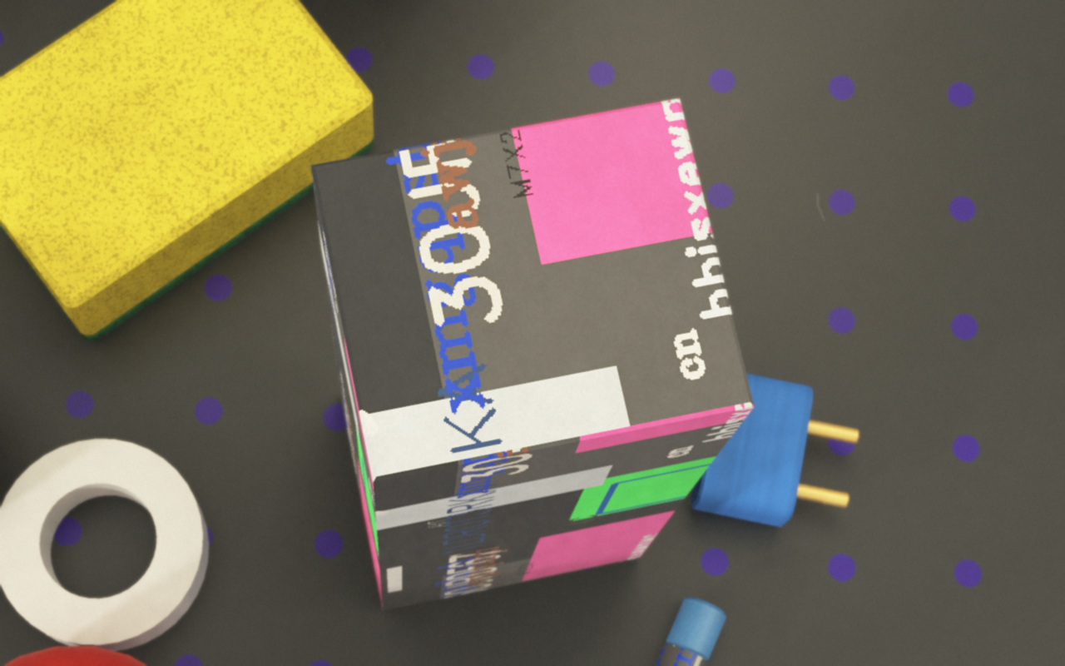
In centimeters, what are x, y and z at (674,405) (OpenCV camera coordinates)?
(2.7, 1.4, 40.0)

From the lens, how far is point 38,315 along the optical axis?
605 millimetres

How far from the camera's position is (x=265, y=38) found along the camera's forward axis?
0.588m

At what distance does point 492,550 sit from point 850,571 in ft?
0.432

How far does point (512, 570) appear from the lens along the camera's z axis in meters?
0.565

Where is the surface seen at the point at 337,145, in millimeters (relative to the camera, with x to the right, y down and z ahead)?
(-56, -54, 598)

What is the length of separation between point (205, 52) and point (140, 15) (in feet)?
0.070

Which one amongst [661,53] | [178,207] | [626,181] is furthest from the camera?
[661,53]

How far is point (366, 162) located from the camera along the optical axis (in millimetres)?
409

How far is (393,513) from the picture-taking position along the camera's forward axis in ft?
1.421

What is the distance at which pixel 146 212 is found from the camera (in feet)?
1.880

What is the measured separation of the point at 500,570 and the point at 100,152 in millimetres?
160

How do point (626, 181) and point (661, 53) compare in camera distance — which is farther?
point (661, 53)

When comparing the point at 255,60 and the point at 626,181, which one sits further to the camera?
the point at 255,60

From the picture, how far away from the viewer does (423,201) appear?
1.337ft

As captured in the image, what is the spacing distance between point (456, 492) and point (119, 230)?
7.34 inches

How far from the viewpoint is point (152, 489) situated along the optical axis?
57.6 cm

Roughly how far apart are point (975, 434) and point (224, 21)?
0.249 m

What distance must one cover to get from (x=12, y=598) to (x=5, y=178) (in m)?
0.115

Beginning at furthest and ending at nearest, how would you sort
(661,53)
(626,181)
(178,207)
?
(661,53) > (178,207) > (626,181)

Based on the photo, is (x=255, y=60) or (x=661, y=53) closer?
(x=255, y=60)

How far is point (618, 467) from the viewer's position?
437mm

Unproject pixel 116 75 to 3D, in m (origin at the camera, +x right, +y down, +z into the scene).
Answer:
(-0.117, -0.072, 0.583)
